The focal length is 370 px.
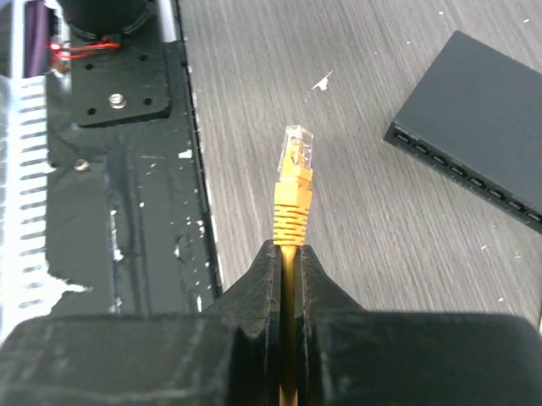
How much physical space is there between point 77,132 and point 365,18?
0.243 metres

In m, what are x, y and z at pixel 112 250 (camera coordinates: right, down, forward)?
(-0.102, 0.031, 0.243)

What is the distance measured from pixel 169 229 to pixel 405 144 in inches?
6.76

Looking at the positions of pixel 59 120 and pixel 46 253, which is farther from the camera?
pixel 59 120

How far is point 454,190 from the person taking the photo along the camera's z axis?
0.248m

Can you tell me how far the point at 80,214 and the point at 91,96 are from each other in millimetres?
89

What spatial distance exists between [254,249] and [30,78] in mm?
220

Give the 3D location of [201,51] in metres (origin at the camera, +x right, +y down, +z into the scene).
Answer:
(-0.055, -0.121, 0.297)

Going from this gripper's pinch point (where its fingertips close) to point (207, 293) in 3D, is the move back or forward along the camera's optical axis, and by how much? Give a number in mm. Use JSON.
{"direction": "forward", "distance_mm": 83}

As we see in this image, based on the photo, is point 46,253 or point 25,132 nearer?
point 46,253

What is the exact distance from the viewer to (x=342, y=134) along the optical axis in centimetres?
26.6

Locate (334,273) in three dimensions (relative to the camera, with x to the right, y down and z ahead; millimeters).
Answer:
(41, 46, 233)

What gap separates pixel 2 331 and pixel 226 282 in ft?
0.443

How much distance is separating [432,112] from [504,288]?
12.5 cm

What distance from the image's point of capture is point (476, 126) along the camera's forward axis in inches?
9.30

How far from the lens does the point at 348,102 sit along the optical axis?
27.5cm

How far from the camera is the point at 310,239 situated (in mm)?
241

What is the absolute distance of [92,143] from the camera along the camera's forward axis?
269 mm

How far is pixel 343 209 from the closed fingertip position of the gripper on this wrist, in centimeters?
10.8

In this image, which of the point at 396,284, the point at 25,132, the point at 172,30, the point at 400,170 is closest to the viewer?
the point at 396,284

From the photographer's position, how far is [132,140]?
10.65 inches

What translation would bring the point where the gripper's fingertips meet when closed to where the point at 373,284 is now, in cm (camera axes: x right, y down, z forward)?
(5.8, 3.2, 8.1)

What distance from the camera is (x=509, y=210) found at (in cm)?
23.6

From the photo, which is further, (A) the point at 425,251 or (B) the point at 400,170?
(B) the point at 400,170

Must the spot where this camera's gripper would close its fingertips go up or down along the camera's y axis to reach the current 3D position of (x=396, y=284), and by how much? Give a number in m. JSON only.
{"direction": "down", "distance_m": 0.032}

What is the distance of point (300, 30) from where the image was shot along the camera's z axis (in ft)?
0.987

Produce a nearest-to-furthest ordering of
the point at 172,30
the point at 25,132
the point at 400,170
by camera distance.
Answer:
the point at 400,170 → the point at 25,132 → the point at 172,30
